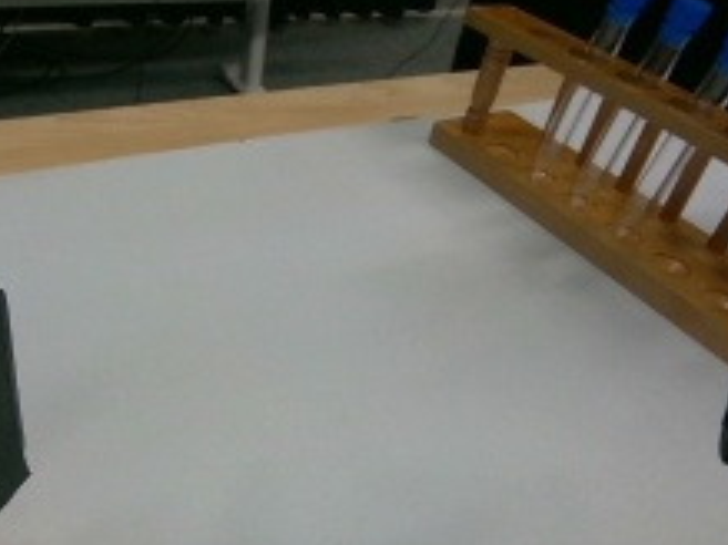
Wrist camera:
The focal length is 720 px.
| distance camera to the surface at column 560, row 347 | 32.3 cm |
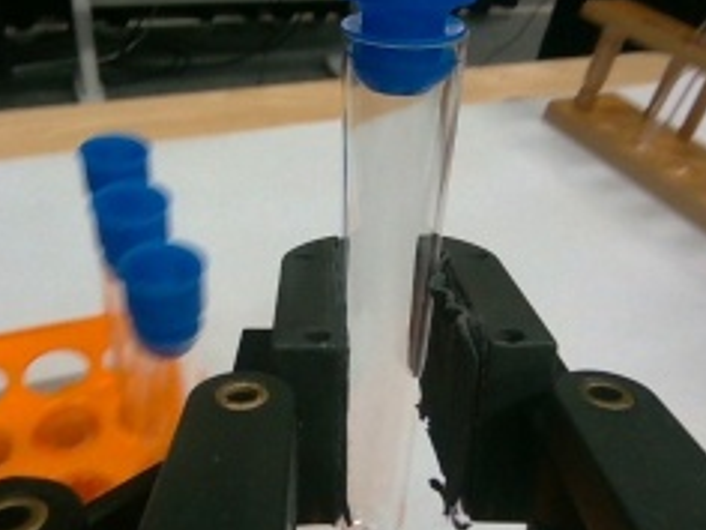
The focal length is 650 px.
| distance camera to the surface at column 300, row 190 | 36.5 cm |
